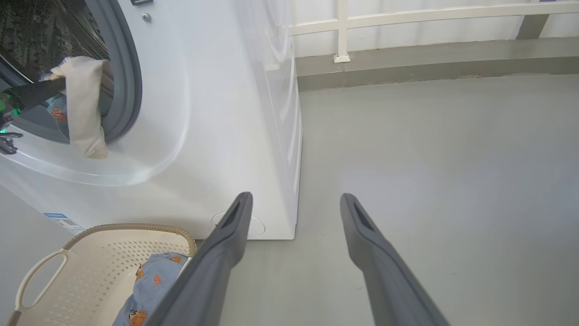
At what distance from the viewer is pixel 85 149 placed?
0.290 meters

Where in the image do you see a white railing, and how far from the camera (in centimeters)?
(407,18), 82.3 centimeters

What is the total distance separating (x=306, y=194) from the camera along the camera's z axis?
1.839 ft

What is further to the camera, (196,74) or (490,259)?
(490,259)

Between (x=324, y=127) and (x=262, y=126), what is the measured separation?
529 millimetres

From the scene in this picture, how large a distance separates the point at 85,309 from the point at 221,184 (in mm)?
392

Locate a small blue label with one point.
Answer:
(64, 222)

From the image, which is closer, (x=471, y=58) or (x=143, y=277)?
(x=143, y=277)

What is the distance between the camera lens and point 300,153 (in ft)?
2.112

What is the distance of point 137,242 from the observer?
427 millimetres

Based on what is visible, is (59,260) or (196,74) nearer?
(196,74)

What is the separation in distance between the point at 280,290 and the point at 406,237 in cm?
27.2

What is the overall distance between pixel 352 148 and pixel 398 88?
0.418 meters

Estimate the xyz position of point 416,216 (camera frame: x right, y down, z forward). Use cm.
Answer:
(27.4, 11.6, 47.6)

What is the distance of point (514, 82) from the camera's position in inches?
31.62

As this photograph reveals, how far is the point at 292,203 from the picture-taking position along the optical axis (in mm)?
441

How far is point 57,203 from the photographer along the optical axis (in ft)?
1.409

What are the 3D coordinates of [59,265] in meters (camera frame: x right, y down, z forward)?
(-0.420, 0.185, 0.374)

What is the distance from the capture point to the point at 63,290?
1.225 feet
